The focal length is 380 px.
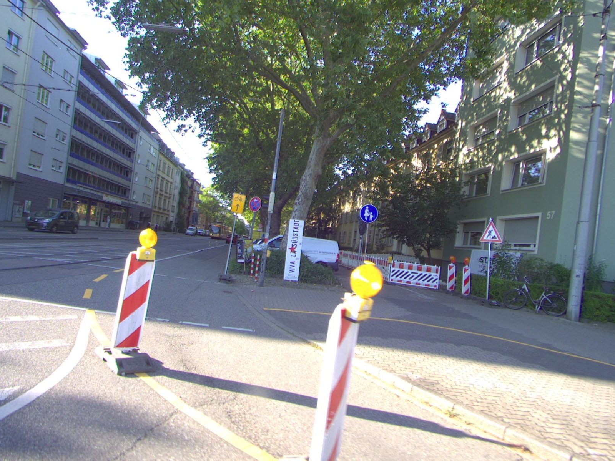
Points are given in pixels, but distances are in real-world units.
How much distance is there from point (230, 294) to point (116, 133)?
4717 centimetres

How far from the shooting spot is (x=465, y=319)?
1041cm

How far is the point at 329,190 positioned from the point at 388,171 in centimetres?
2128

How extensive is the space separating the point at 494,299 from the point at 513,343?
6590mm

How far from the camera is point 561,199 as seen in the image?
15.9 metres

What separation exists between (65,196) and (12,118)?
10644 mm

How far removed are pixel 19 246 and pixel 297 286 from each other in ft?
36.7

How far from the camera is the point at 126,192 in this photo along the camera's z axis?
55844 millimetres

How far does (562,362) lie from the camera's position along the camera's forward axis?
6752 millimetres

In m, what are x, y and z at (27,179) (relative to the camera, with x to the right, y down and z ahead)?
(-23.92, -4.19, 31.37)

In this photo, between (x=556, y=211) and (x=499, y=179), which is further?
(x=499, y=179)

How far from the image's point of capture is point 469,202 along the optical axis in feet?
68.7

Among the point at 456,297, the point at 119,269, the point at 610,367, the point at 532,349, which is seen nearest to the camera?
the point at 610,367

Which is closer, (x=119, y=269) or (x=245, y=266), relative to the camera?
(x=119, y=269)

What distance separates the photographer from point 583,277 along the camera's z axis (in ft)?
40.4

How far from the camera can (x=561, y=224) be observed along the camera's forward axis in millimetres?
15737

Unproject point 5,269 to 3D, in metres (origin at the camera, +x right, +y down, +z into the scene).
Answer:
(-7.37, 0.92, 8.88)

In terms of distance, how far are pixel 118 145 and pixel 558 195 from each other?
5453 centimetres

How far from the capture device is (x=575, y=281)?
12.4m

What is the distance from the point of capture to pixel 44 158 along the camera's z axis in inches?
1318

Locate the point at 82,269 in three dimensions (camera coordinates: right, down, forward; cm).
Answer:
(-653, 108, 1064)

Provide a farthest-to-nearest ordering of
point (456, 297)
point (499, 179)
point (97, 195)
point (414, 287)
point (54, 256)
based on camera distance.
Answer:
point (97, 195) → point (499, 179) → point (414, 287) → point (456, 297) → point (54, 256)

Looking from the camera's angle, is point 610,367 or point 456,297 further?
point 456,297
